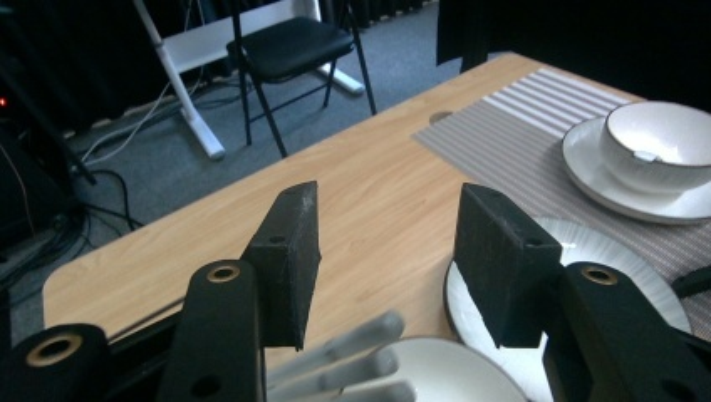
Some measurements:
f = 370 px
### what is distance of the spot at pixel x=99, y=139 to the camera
173.7 cm

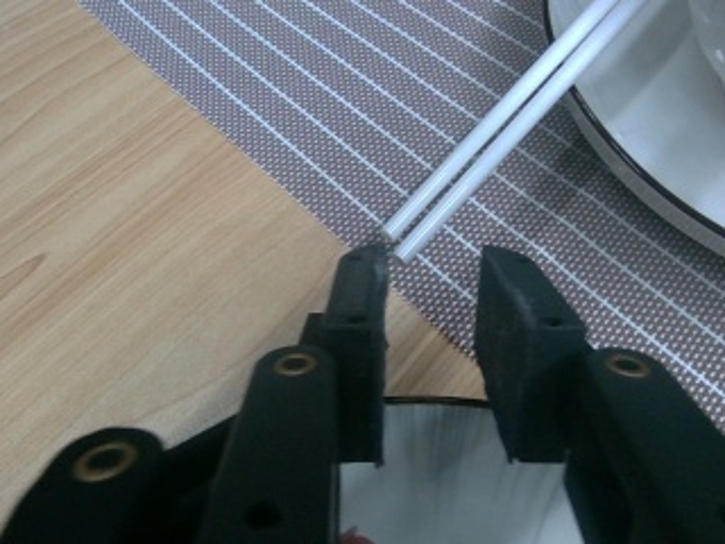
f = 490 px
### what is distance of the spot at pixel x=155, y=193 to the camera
16.4 cm

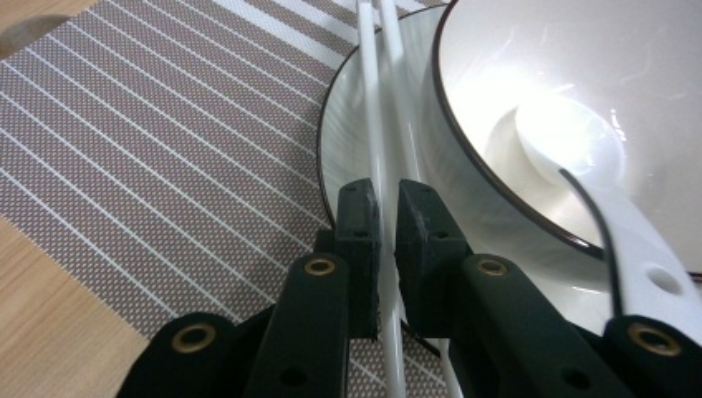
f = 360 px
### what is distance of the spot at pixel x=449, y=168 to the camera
10.0 cm

